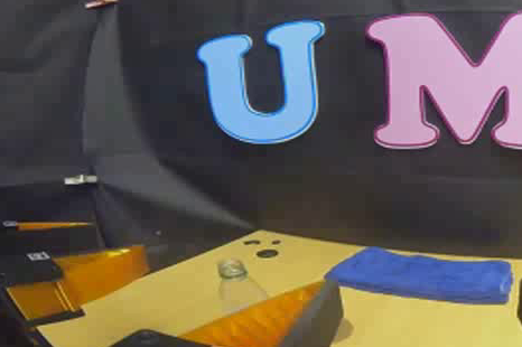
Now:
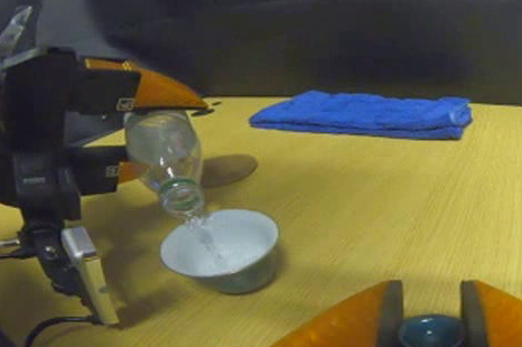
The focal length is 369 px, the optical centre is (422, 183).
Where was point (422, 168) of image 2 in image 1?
[483, 343]
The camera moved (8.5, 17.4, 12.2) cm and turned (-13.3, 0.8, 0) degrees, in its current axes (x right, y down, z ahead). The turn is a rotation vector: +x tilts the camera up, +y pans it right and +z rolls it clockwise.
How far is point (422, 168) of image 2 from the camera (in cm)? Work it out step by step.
Same point in image 1: (483, 343)
Lens distortion: too large to triangulate
Depth by eye ≈ 44.3 cm
